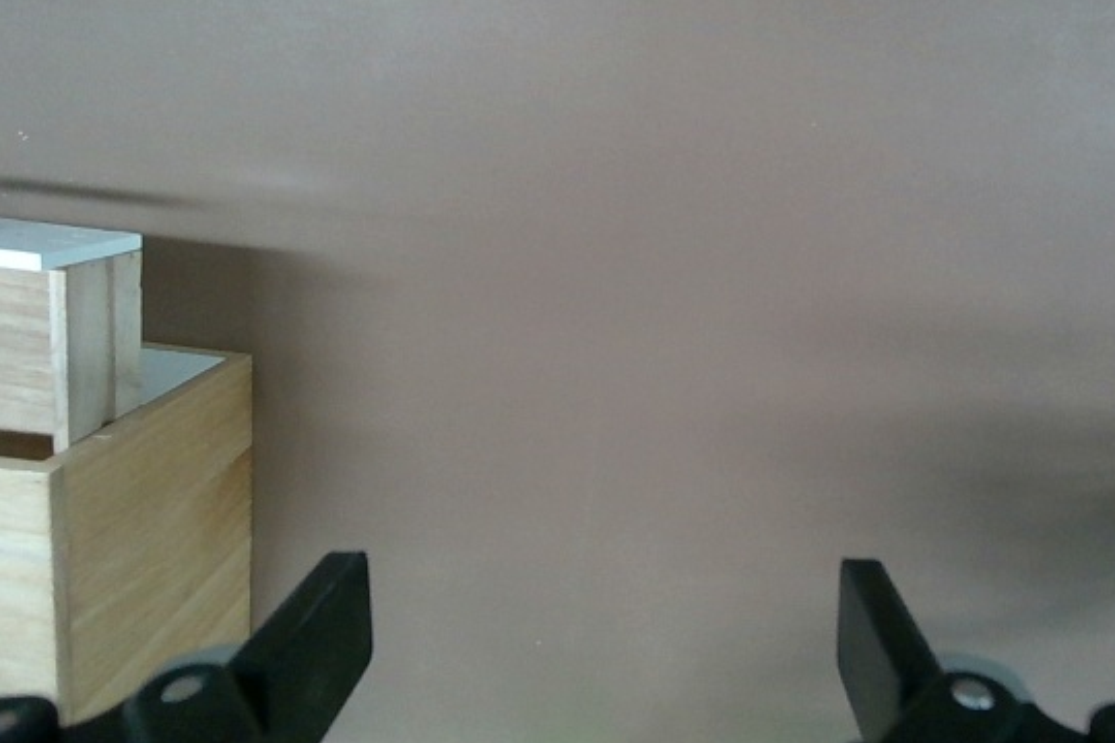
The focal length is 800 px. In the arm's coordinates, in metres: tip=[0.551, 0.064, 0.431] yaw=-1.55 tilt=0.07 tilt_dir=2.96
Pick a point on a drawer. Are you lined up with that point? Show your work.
Drawer: pixel (62, 333)
Spot straight below the gripper: (650, 260)
Offset right in the picture ≈ -0.302 m
Offset up in the picture ≈ -0.007 m
Picture right, in the arm's axes = (cos(yaw), sin(yaw)) = (cos(-1.55), sin(-1.55)) = (0.021, -1.000)
Picture up, in the arm's axes = (-sin(yaw), cos(yaw)) = (1.000, 0.021)
Move = offset right × picture right + offset up × picture up = -0.302 × (0.021, -1.000) + (-0.007) × (1.000, 0.021) = (-0.013, 0.302) m
New position = tip + move = (0.551, 0.064) + (-0.013, 0.302) = (0.538, 0.366) m
Length of the move = √((-0.013)² + 0.302²) = 0.302 m
Lined up (within 0.02 m)? 0.302 ≥ 0.02, so no
